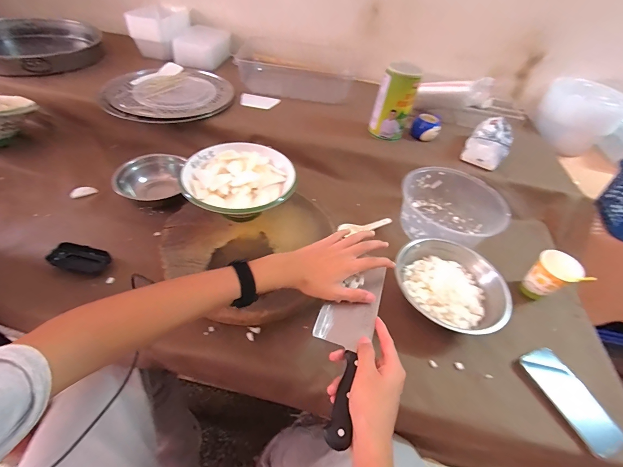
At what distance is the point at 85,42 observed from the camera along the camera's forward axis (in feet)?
3.274

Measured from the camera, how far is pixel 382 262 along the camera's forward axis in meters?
0.483

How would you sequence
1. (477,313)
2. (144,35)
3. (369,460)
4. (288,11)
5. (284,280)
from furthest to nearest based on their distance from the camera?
(288,11) → (144,35) → (477,313) → (284,280) → (369,460)

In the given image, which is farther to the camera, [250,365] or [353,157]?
[353,157]

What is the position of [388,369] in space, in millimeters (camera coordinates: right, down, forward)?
(95, 167, 382)

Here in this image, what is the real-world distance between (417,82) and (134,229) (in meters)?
0.756

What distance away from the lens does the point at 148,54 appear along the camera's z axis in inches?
41.56

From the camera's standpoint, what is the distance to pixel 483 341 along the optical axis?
0.571 meters

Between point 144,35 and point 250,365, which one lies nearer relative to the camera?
point 250,365

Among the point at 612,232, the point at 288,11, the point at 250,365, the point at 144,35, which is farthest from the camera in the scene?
the point at 288,11

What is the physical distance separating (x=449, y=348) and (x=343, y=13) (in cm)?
125.1

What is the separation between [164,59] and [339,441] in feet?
4.075

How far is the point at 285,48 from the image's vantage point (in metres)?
1.193

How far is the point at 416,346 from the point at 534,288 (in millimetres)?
304

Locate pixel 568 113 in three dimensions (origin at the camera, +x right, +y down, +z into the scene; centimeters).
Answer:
(87.5, -41.1, 106.4)

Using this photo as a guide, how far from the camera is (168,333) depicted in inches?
20.10

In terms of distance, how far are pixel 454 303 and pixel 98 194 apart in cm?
81.4

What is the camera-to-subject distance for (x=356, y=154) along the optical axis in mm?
884

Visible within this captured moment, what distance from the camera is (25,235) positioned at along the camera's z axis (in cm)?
61.2

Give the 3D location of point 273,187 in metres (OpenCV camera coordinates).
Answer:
(-0.082, -0.099, 0.649)

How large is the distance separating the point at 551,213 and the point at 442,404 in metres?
0.611

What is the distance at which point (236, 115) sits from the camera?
2.829 ft

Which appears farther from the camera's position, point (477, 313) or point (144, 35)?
point (144, 35)
